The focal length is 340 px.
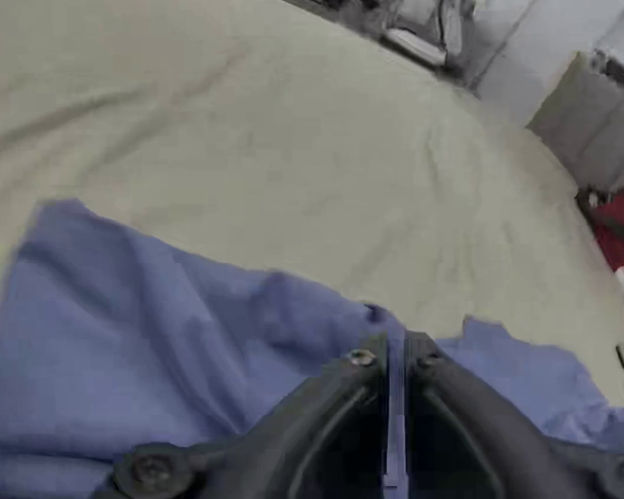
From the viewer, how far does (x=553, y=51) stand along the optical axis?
195.8cm

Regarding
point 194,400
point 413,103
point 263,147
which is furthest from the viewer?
point 413,103

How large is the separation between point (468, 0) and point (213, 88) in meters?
2.48

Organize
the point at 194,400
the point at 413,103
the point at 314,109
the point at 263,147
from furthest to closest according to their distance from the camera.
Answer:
the point at 413,103, the point at 314,109, the point at 263,147, the point at 194,400

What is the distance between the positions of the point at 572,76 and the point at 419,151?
0.93m

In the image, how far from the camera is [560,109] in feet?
2.87

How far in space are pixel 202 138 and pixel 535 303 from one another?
0.42 m

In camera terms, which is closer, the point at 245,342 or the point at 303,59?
the point at 245,342

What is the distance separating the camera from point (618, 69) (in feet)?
8.05

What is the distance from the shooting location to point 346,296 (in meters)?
0.26

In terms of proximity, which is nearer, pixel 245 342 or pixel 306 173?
pixel 245 342

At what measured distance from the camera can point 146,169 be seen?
0.26 m

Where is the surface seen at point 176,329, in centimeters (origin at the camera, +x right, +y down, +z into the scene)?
(-7.9, 4.7, 18.6)

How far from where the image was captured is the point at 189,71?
0.37m

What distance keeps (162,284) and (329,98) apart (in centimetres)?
38.7

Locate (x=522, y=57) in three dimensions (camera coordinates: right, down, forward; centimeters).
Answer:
(187.6, -174.9, 229.4)

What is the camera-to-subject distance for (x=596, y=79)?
28.55 inches

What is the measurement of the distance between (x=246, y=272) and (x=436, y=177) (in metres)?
0.33

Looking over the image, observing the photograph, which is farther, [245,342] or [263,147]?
[263,147]

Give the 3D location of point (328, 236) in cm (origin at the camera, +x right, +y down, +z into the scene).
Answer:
(1.4, -1.1, 29.2)

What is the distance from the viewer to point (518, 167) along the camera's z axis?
25.90 inches

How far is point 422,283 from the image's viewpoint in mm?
302

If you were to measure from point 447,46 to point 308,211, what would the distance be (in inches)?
99.98
